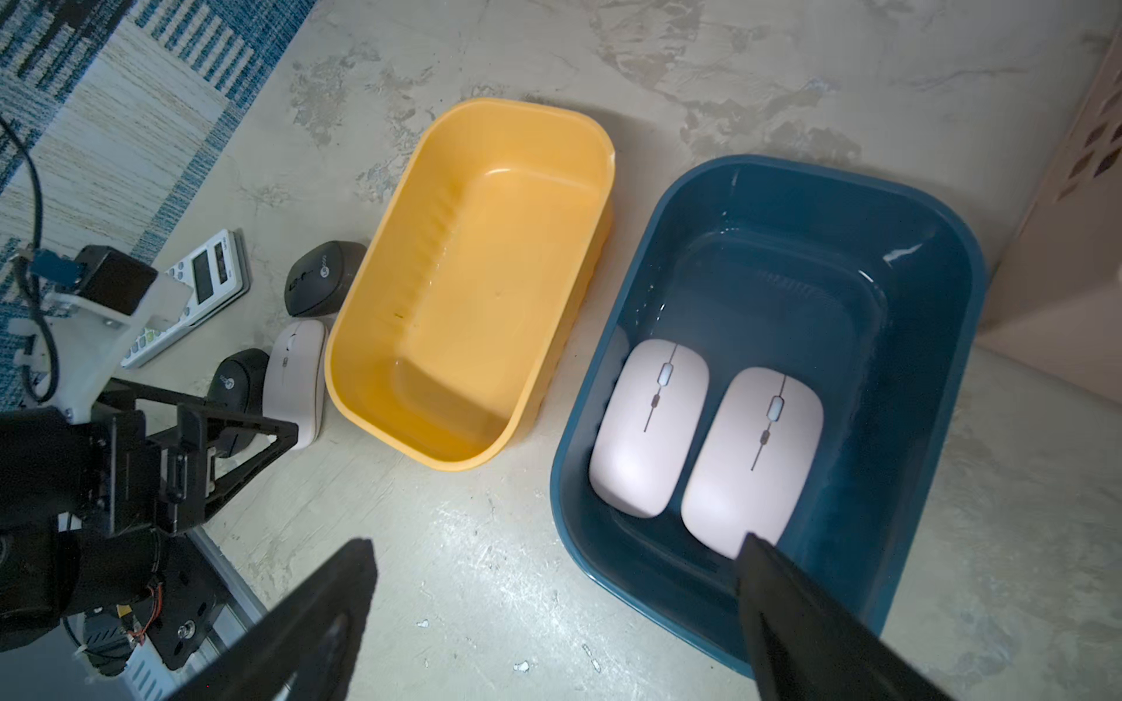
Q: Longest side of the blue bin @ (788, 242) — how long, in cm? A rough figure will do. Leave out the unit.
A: 25
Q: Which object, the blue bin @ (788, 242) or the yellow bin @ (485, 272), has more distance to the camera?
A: yellow bin
